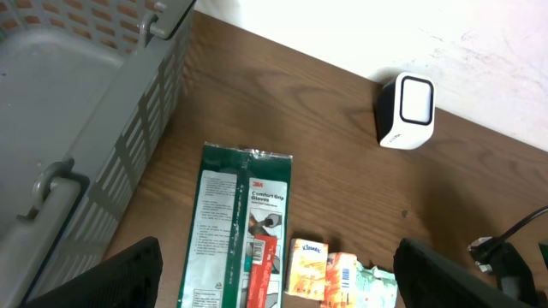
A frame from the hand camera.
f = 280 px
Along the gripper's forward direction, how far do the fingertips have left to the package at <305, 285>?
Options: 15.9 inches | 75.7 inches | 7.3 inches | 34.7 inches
7.3 inches
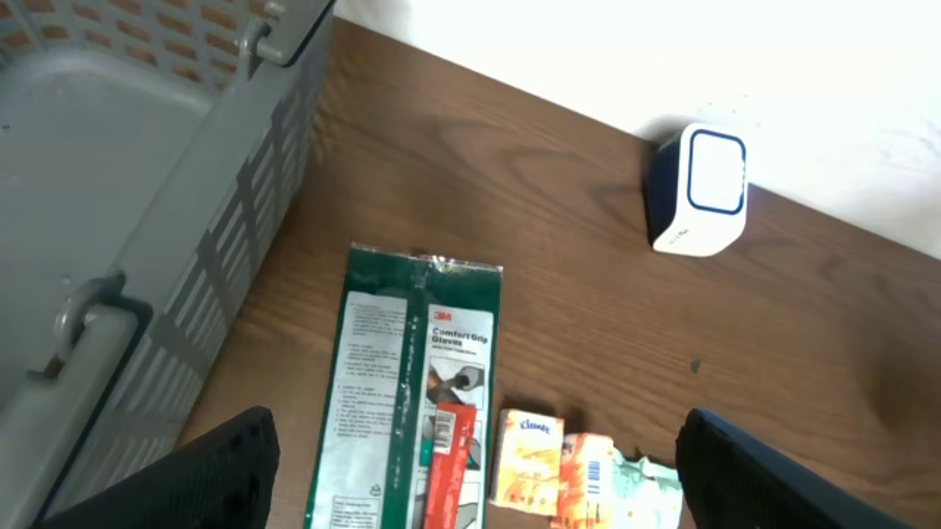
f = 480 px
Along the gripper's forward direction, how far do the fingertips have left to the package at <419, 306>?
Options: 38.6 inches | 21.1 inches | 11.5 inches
11.5 inches
